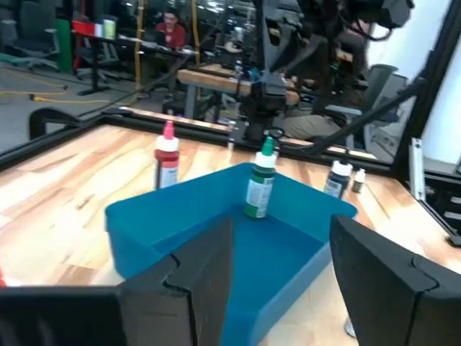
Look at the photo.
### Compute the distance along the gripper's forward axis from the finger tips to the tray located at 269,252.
The fingertips would draw level with the tray located at 269,252 after a forward move of 24.4cm.

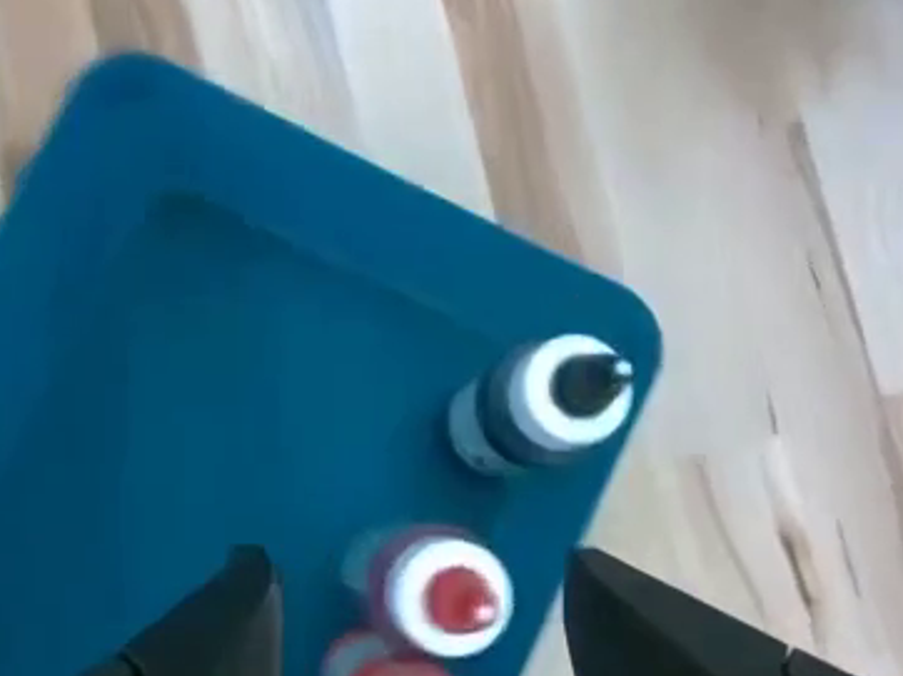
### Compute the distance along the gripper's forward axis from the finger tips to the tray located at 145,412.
The fingertips would draw level with the tray located at 145,412 after a forward move of 17.5cm.

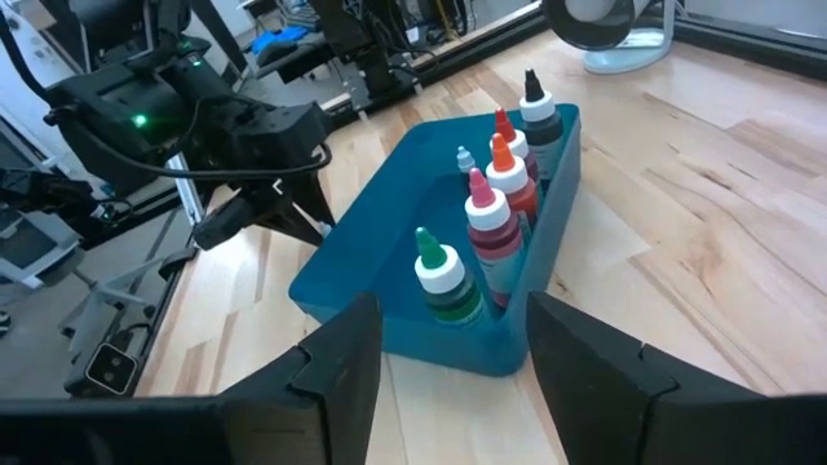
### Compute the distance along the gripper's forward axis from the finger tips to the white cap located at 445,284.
The fingertips would draw level with the white cap located at 445,284 after a forward move of 12.4cm.

